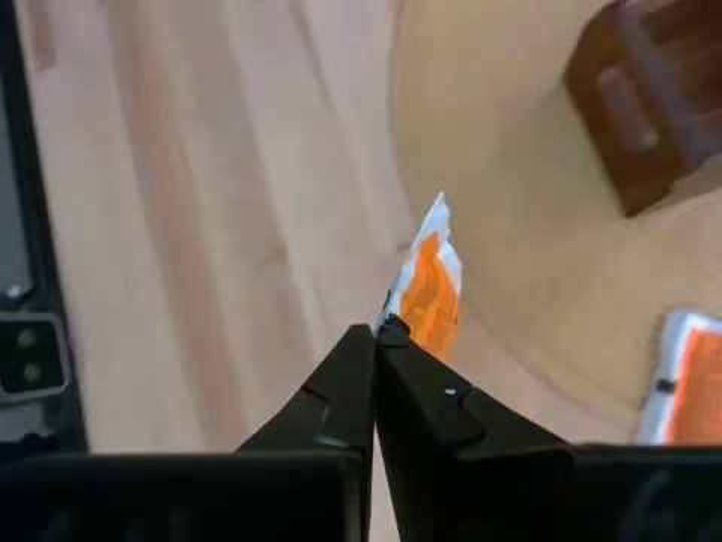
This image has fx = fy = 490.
Taking depth into account, the surface at x=630, y=57 and the surface at x=215, y=405 are 244 millimeters apart.
The surface at x=215, y=405 has a depth from the camera of 259 millimeters.
A straight line from the surface at x=424, y=115 to the surface at x=161, y=30 would be 172 millimeters long.
Of the two, the surface at x=157, y=222 and the surface at x=638, y=148, the farther is the surface at x=157, y=222.
In this image, the depth of the surface at x=221, y=39 is roughly 283 millimeters.
The range from the camera to the surface at x=424, y=115 is 258 millimeters.
Along the camera's viewing axis, the surface at x=161, y=30 is 291 millimeters out.
